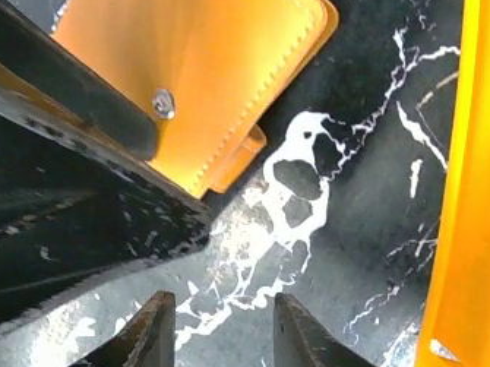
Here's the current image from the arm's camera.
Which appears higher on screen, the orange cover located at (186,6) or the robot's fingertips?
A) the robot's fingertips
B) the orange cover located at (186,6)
B
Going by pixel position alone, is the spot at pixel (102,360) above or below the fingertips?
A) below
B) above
A
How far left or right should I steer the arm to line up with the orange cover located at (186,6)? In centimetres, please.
1.1 cm left
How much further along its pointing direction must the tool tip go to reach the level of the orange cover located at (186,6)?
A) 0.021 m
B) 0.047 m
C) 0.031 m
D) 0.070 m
D
